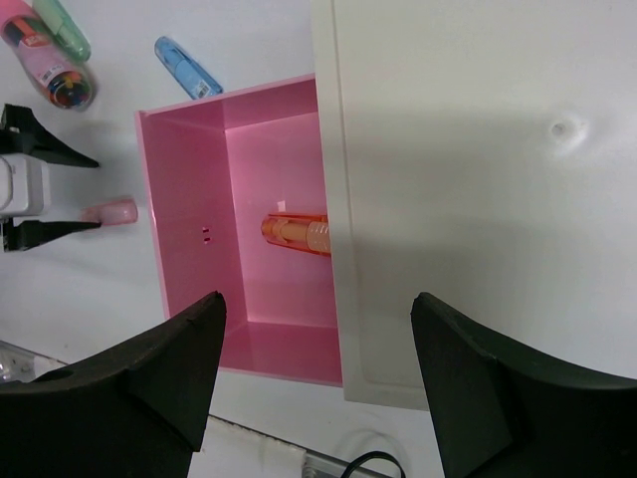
Measured from the camera, point column 344, row 453 is 38.4 centimetres away.
The distance from the camera to point column 18, row 166 is 26.2 centimetres.
In this image, the depth of point column 331, row 333 is roughly 25.6 centimetres.
From the lens, point column 615, row 324 is about 14.2 centimetres away.
